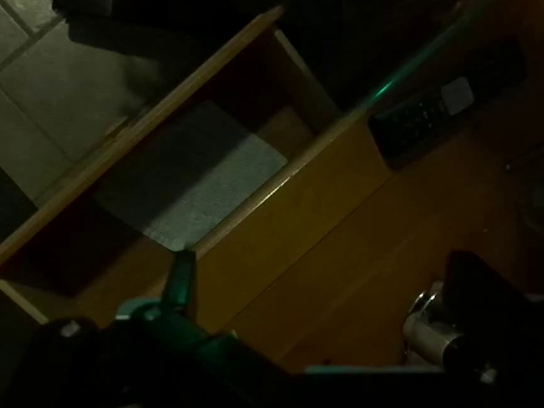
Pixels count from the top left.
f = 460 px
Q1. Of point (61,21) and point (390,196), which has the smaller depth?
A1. Checking point (61,21) against point (390,196), the one with less depth is point (390,196).

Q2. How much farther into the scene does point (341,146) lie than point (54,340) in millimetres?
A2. The depth of point (341,146) exceeds that of point (54,340) by 429 mm.

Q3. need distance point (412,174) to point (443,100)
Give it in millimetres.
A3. From point (412,174) to point (443,100) it is 90 mm.

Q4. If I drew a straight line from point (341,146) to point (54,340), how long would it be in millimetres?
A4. The direct distance between point (341,146) and point (54,340) works out to 457 mm.

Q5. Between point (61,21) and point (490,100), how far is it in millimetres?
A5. The Euclidean distance from point (490,100) to point (61,21) measures 1089 mm.

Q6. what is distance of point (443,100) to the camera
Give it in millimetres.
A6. From where the picture was taken, point (443,100) is about 522 mm away.

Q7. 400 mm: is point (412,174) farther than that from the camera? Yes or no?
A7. Yes.

